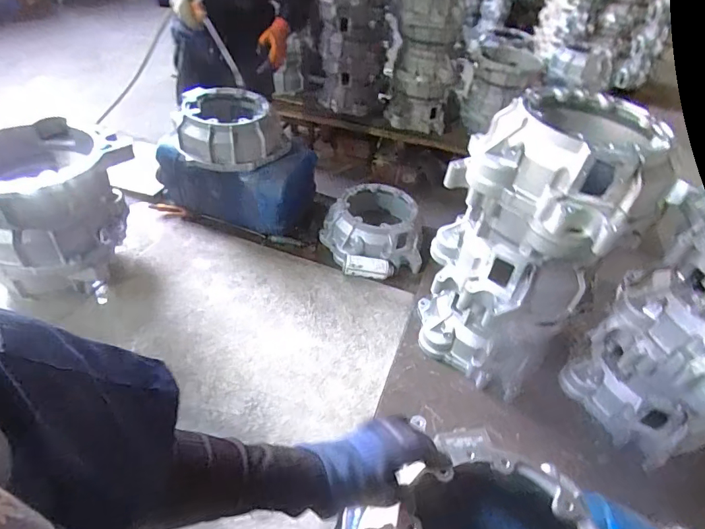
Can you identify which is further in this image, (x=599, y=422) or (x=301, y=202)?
(x=301, y=202)

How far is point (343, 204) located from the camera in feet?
4.528

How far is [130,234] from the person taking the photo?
4.418ft

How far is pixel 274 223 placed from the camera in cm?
140.3

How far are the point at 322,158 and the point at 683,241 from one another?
2.122 m

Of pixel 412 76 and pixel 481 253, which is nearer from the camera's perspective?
pixel 481 253

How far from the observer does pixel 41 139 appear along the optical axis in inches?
41.29

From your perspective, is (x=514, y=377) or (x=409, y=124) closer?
(x=514, y=377)

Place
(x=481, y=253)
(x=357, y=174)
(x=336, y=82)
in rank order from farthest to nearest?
(x=357, y=174) → (x=336, y=82) → (x=481, y=253)

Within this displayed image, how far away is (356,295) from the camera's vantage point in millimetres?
1246

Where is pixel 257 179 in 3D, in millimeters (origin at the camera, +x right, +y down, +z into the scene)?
(-285, -255, 1302)

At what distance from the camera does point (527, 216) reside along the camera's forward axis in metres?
0.725

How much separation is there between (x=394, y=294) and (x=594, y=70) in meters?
1.789

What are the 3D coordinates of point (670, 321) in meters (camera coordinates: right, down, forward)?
(0.605, 0.109, 0.824)

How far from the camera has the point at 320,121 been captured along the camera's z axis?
2327 mm

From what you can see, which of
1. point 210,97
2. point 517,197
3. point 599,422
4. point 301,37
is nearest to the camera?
point 517,197

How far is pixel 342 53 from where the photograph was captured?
200.5 cm

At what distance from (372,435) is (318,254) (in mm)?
921

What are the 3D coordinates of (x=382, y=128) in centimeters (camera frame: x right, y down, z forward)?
(15.6, -71.5, 227.4)

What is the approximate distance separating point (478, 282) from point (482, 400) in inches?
12.84

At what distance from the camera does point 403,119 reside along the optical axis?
7.298ft

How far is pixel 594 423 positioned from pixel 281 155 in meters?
1.096

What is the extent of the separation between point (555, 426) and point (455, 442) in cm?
54.3
